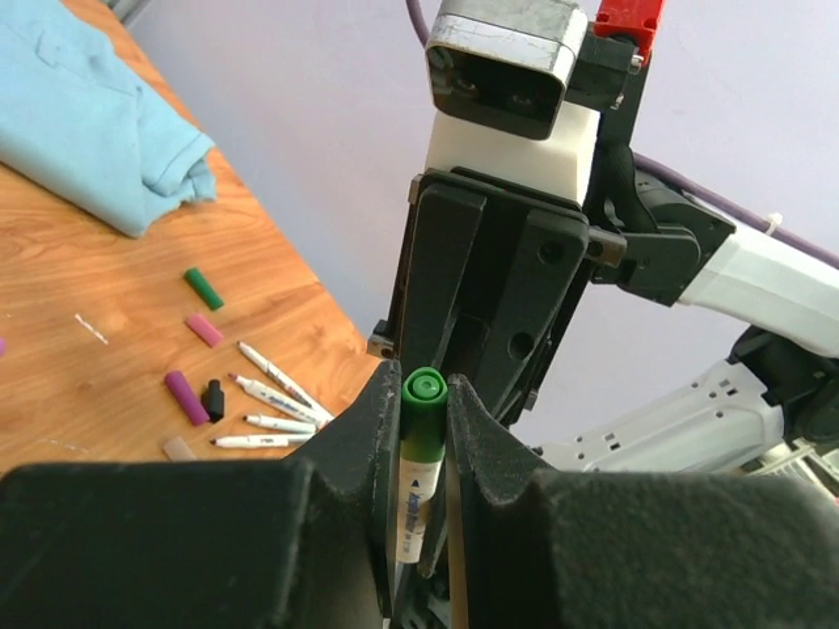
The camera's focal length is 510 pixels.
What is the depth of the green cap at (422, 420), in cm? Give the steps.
True size ≈ 2.6 cm
Endpoints: (420, 462), (426, 368)
Size in pixels = √((426 − 420)² + (462 − 368)²) = 94 px
Distance from the camera = focal length × true size ÷ size in pixels = 510 × 2.6 ÷ 94 = 14.1 cm
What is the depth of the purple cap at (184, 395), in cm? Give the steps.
True size ≈ 4.3 cm
Endpoints: (170, 372), (201, 423)
Size in pixels = √((201 − 170)² + (423 − 372)²) = 60 px
Distance from the camera = focal length × true size ÷ size in pixels = 510 × 4.3 ÷ 60 = 36.5 cm
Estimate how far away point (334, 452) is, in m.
0.09
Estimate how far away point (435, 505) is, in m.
0.16
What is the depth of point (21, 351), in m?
0.28
